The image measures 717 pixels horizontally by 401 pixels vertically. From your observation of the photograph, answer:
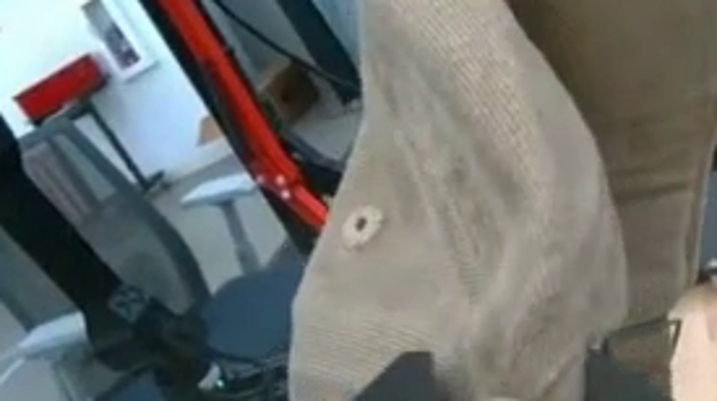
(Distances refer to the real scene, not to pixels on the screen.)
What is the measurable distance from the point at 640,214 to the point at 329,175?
599 millimetres

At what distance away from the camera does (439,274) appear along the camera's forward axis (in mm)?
109

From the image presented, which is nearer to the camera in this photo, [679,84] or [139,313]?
[679,84]

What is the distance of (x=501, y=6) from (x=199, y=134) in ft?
19.780

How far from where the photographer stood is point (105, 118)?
5.826 metres

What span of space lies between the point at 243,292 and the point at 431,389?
83.04 inches

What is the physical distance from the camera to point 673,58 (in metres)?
0.119

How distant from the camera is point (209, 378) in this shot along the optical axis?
2.986ft

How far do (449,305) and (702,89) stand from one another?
0.167ft

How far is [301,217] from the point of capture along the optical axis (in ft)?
2.353

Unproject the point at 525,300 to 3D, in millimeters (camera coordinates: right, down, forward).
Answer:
(19, 11, 94)

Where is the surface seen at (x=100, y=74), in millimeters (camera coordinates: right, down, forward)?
(-1695, -831, 5781)

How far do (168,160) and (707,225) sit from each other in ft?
18.206

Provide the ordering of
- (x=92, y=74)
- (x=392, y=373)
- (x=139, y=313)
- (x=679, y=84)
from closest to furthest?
(x=392, y=373) < (x=679, y=84) < (x=139, y=313) < (x=92, y=74)

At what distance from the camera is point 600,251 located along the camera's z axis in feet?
0.324

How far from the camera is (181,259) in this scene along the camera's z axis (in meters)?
2.264

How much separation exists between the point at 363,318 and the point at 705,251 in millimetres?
624

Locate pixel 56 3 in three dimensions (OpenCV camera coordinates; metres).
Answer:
(-1.929, -1.259, 5.642)

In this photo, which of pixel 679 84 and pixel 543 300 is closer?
pixel 543 300

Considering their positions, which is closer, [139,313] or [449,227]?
[449,227]

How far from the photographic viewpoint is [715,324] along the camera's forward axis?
62.7 centimetres

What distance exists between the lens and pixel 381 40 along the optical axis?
0.116 meters

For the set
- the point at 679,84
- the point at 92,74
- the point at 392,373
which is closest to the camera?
the point at 392,373
